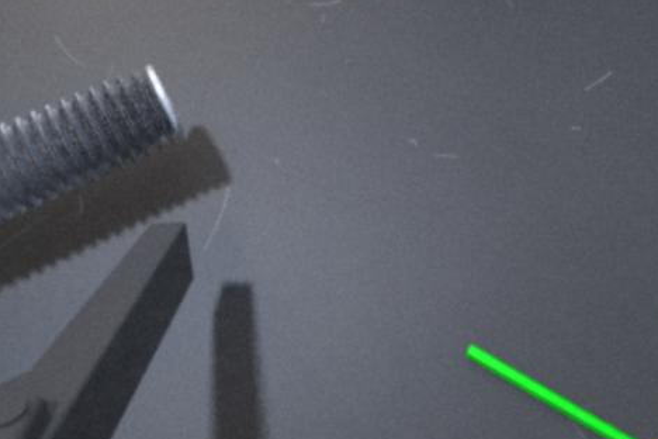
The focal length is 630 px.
(1) Shift needed to aim at the hex key near 601,425, excluding any forward motion, in inches?
Solution: Shift it 1.5 inches right and 1.9 inches down.
(2) The point at 130,201, left or right of the fingertips, and how much, in inches?
Solution: Estimate: 3.0 inches left.
(3) if the hand moves 0.76 inches straight ahead, does it still fall short of the point at 130,201
Solution: Yes.
(4) What's the depth to the hex key near 601,425, in inches?
Solution: Roughly 5.7 inches from the viewpoint.
